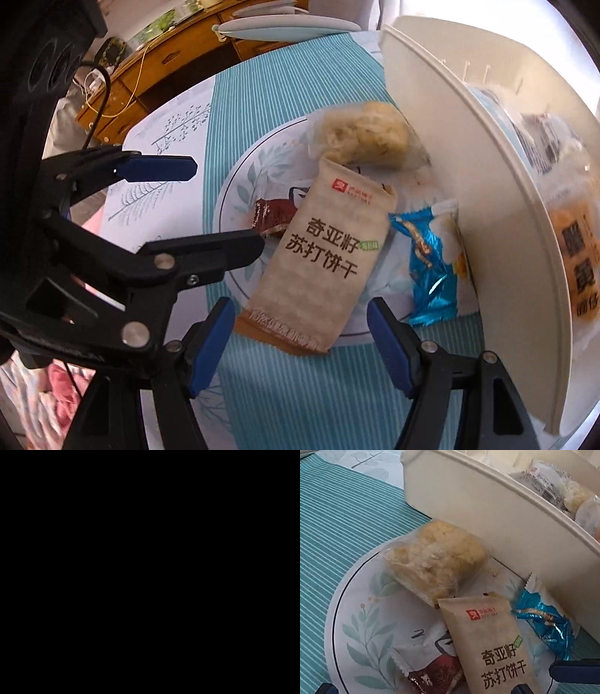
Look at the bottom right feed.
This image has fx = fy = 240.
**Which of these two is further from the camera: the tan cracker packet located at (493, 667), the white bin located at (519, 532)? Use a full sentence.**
Depth comparison of the tan cracker packet located at (493, 667) and the white bin located at (519, 532): the farther is the white bin.

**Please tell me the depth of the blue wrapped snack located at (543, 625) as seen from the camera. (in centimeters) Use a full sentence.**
Looking through the camera, the blue wrapped snack located at (543, 625) is about 18.7 centimeters away.

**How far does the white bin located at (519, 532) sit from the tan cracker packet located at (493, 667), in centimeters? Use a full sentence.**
A straight line from the tan cracker packet located at (493, 667) to the white bin located at (519, 532) would be 11.0 centimeters long.

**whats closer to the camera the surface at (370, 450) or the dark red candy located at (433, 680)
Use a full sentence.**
Between the dark red candy located at (433, 680) and the surface at (370, 450), the nearer to the camera turns out to be the dark red candy located at (433, 680).

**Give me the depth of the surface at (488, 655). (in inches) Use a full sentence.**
Looking through the camera, the surface at (488, 655) is about 6.0 inches away.

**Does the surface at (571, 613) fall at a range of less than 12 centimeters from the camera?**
No.

